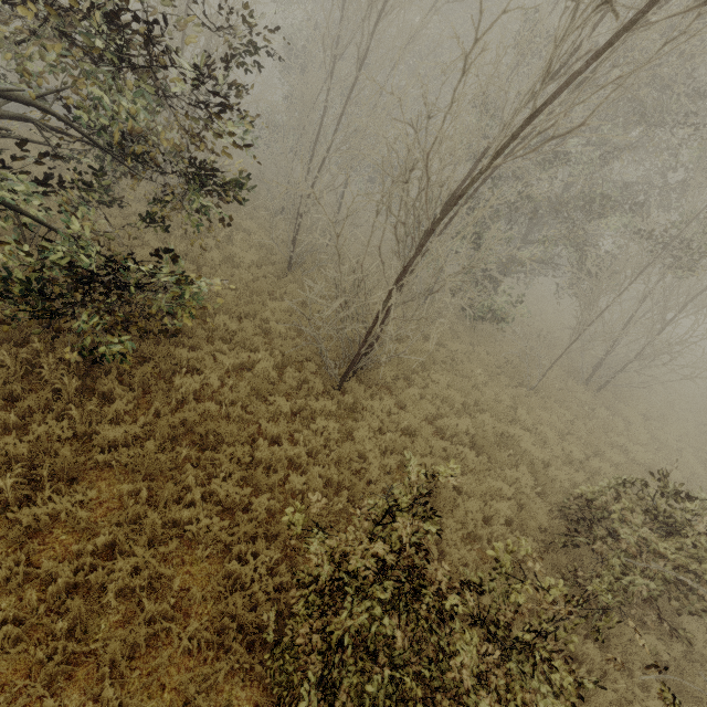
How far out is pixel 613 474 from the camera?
32.1ft

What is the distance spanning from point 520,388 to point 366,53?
36.4 ft

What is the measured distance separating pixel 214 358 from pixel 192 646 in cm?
551

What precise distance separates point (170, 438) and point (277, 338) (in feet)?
13.9

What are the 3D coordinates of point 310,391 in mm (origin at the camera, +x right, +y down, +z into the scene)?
(-1016, 911, 8445)

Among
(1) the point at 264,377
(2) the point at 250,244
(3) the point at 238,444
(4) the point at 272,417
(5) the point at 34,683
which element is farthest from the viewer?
(2) the point at 250,244

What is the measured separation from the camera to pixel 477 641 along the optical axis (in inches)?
116

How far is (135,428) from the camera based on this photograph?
5754 mm

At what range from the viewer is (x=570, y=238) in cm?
1103

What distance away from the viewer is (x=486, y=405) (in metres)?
10.4

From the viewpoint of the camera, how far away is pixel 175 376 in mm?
7480

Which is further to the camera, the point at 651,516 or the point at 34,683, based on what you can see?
the point at 651,516

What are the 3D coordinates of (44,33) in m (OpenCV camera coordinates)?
(-3.63, -3.76, 4.16)

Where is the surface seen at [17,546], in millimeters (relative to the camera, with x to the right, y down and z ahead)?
(-4185, 2399, 4398)

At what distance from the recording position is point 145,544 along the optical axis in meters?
4.68

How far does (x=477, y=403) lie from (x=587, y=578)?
5.35 meters

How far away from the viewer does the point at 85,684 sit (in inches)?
140

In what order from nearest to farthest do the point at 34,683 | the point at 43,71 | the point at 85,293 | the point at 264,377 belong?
the point at 34,683
the point at 43,71
the point at 85,293
the point at 264,377

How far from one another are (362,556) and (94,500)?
435 centimetres

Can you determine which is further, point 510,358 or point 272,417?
point 510,358

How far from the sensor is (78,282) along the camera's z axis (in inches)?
205

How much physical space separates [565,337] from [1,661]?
21.7 meters

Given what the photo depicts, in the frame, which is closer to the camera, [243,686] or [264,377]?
[243,686]
